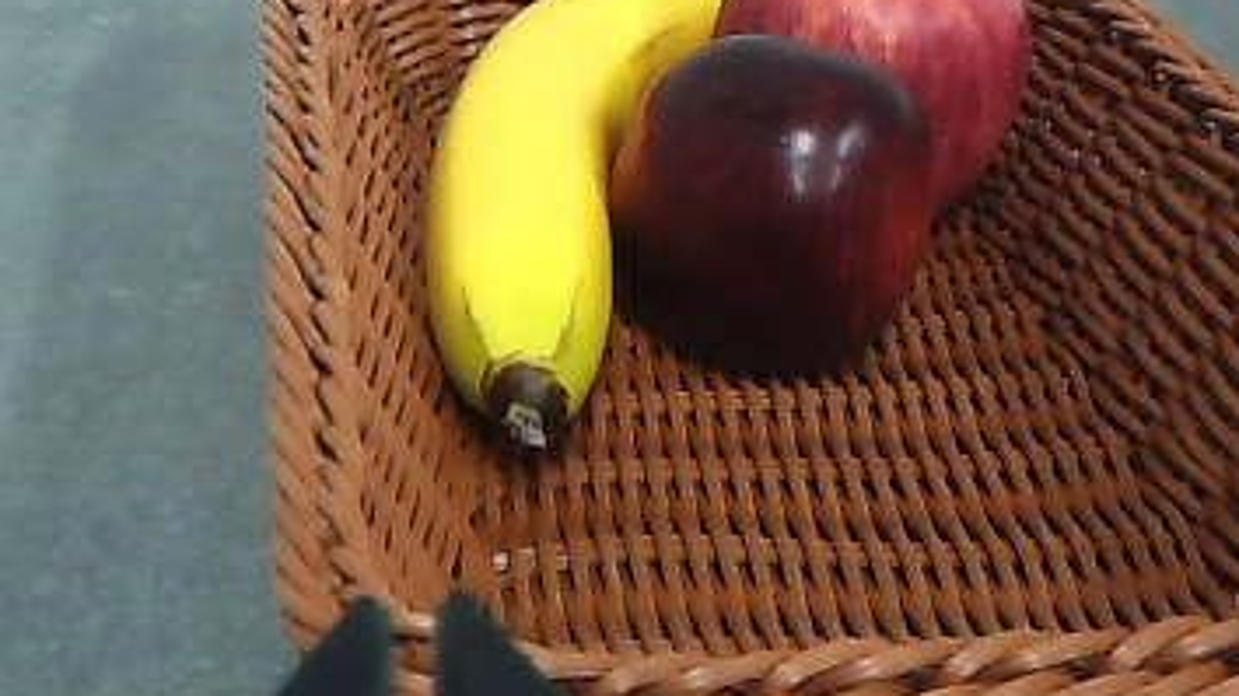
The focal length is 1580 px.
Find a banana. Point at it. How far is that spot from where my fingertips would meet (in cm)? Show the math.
Where the fingertips would meet: pixel (427, 640), depth: about 12.3 cm
Banana: pixel (537, 194), depth: about 30.9 cm
Forward = object depth - fingertip depth = 30.9 - 12.3 = 18.6 cm
Right of the fingertips: about 2.3 cm
Down from the fingertips: about -4.2 cm
Total distance = sqrt(forward^2 + right^2 + down^2) = sqrt(18.6^2 + 2.3^2 + (-4.2)^2) = 19.2 cm
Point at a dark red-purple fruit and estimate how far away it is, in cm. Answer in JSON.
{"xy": [775, 201], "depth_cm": 29.5}
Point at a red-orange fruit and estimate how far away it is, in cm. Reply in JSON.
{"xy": [887, 8], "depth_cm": 33.1}
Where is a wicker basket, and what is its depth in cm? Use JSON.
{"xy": [1160, 473], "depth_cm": 29.4}
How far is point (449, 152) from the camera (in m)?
0.328
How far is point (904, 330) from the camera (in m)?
0.337
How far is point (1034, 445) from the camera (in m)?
0.305
